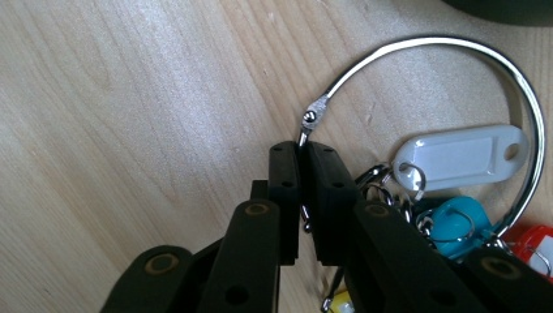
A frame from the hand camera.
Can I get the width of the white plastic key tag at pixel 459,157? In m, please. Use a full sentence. Edge to edge, the white plastic key tag at pixel 459,157 spans 0.021 m.
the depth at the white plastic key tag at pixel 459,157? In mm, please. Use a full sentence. The depth of the white plastic key tag at pixel 459,157 is 100 mm.
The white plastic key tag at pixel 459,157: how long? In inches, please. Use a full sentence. Taking its longest dimension, the white plastic key tag at pixel 459,157 measures about 1.9 in.
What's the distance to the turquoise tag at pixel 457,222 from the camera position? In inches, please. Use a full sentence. The camera is separated from the turquoise tag at pixel 457,222 by 3.9 in.
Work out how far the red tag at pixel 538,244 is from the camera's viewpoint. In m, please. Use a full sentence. Seen from the camera, the red tag at pixel 538,244 lies at a depth of 0.107 m.
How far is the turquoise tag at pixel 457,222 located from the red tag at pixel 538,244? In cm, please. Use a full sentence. The segment joining the turquoise tag at pixel 457,222 and the red tag at pixel 538,244 has a length of 3.9 cm.
